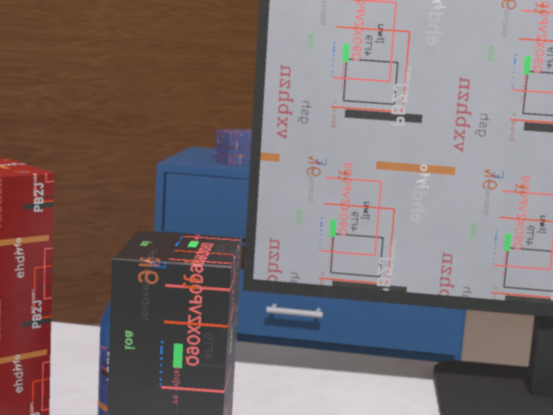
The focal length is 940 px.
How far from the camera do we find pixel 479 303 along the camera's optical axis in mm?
813

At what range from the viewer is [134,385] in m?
0.538

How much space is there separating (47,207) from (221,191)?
129.7 centimetres

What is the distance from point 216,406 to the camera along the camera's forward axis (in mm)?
538

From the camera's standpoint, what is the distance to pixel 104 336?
0.661 metres

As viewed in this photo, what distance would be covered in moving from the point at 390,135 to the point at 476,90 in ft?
0.265

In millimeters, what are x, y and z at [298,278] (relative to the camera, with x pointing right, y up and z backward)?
(19, -63, -825)

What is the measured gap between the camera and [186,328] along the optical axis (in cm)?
53.0

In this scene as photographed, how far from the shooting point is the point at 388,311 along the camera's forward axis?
1761 millimetres

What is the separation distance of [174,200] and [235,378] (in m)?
1.148

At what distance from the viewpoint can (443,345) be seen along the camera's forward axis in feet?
5.770

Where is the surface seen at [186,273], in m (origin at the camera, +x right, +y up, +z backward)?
(-0.050, -0.037, -0.525)

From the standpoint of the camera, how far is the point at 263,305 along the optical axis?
1793 millimetres

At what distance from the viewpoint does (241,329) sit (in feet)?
5.930

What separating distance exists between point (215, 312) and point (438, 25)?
0.365 metres

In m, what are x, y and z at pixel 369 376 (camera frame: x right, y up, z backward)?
(0.088, -0.159, -0.884)

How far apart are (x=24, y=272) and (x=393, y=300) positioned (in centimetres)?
32.2

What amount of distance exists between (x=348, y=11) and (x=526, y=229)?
23.8 cm
